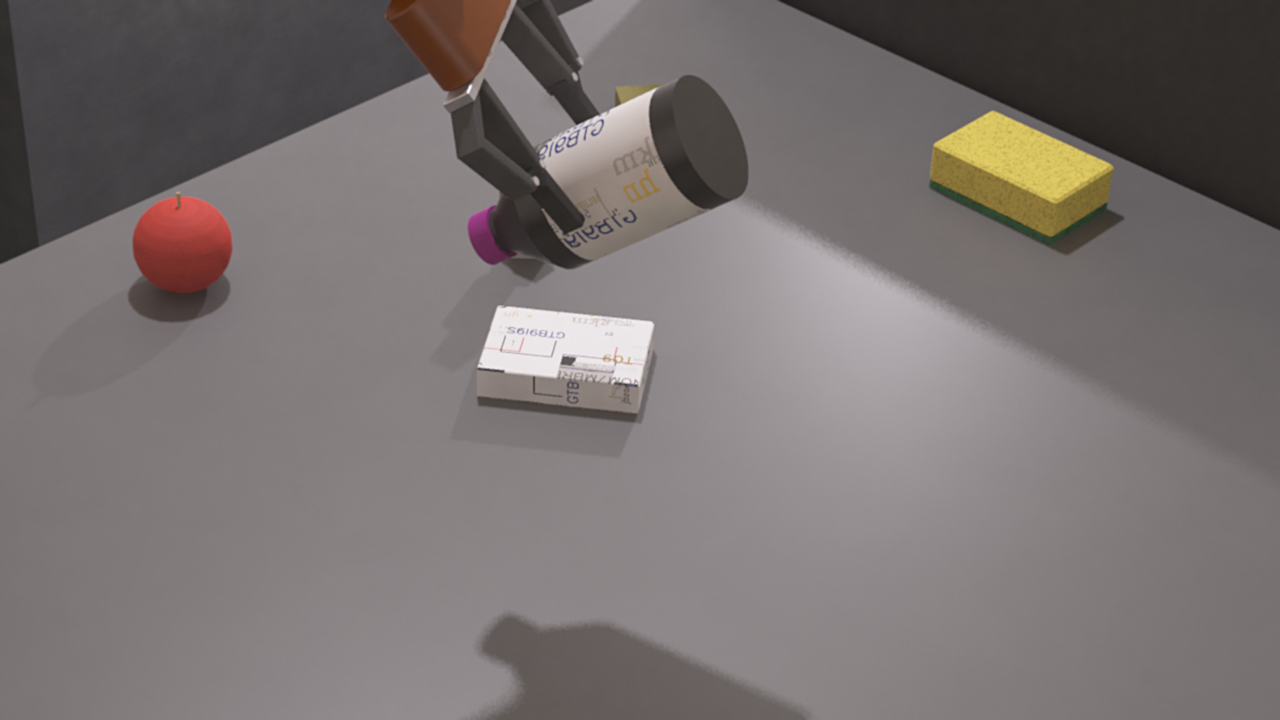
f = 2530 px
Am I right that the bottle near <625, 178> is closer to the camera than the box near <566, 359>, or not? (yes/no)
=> yes
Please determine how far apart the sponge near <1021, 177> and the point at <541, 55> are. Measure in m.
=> 0.52 m
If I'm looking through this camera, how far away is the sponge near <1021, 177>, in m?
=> 1.75 m
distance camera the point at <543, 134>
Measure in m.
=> 1.85 m
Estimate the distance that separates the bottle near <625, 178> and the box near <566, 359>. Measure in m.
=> 0.30 m
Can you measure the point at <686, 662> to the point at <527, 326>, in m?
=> 0.30 m
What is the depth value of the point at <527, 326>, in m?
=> 1.61 m
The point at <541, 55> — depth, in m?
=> 1.33 m
